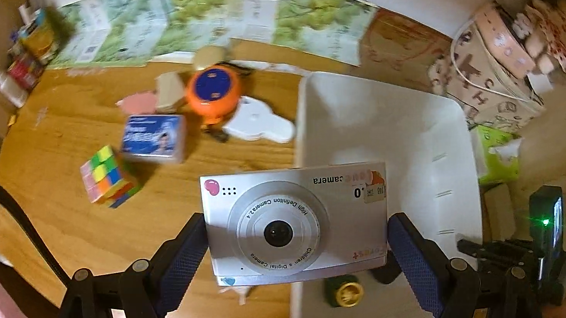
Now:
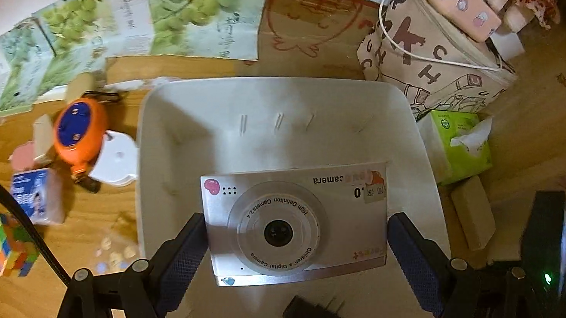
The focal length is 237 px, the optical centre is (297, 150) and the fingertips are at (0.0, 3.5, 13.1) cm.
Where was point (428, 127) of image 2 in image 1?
[474, 137]
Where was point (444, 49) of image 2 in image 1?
[492, 82]
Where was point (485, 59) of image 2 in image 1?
[521, 93]
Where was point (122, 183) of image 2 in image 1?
[252, 138]
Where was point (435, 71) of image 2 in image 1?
[484, 96]
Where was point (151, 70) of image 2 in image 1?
[274, 56]
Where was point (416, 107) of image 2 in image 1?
[468, 121]
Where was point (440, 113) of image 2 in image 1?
[484, 128]
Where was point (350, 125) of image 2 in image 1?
[420, 126]
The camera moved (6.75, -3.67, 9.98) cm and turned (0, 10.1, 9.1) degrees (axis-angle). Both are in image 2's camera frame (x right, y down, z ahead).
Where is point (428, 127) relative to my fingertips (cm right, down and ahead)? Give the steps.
In image 1: (474, 137)
Lens distortion: too large to triangulate
Depth ~ 28.3 cm
Right of the camera ~ 17.6 cm
Down from the camera ~ -3.2 cm
From the fingertips = (right, down, depth) - fingertips = (17.6, -3.2, 28.3) - (0.0, 3.5, 13.1) = (17.6, -6.7, 15.2) cm
Between the fingers? no
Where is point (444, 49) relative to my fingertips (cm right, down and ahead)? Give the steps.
In image 1: (492, 82)
Lens distortion: too large to triangulate
Depth ~ 19.4 cm
Right of the camera ~ 15.2 cm
Down from the camera ~ -10.5 cm
From the fingertips = (right, down, depth) - fingertips = (15.2, -10.5, 19.4) - (0.0, 3.5, 13.1) = (15.2, -14.0, 6.3) cm
Between the fingers? no
